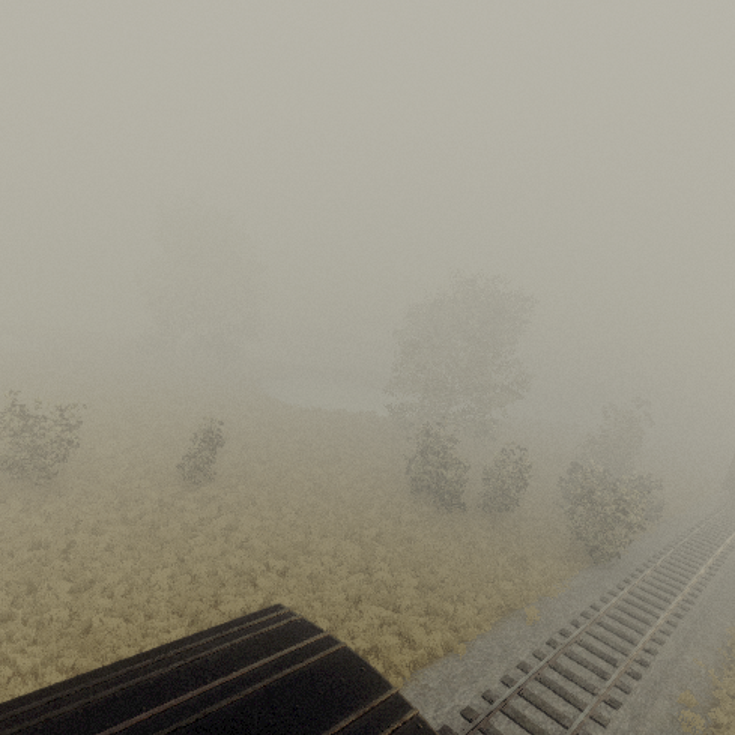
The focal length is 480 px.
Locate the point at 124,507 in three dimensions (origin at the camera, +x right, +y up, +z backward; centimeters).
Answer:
(-1024, -592, -1927)

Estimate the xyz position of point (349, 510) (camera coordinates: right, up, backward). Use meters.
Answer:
(-0.94, -7.17, -23.29)

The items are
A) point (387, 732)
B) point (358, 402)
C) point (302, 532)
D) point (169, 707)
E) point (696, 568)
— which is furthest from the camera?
point (358, 402)

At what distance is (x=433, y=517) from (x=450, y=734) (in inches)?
535

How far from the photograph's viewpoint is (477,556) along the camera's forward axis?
68.2ft

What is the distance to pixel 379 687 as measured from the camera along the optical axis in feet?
16.9

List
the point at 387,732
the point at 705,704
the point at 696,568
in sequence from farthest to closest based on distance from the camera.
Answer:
1. the point at 696,568
2. the point at 705,704
3. the point at 387,732

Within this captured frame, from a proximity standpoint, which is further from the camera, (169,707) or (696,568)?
(696,568)

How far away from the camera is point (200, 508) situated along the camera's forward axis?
808 inches

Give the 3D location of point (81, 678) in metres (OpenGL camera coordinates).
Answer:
(-2.97, -3.24, -4.61)

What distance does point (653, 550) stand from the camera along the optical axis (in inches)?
1028

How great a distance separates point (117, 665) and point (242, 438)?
28.1 metres

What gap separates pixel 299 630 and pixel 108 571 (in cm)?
1182

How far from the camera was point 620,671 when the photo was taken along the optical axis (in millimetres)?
14259

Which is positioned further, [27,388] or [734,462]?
[734,462]

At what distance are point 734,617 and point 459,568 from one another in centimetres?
1217

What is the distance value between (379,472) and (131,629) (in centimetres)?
1977

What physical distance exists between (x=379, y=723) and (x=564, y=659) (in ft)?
42.1

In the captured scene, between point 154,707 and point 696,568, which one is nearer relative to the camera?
point 154,707

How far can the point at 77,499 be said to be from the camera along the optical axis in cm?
1885

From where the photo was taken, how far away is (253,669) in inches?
198
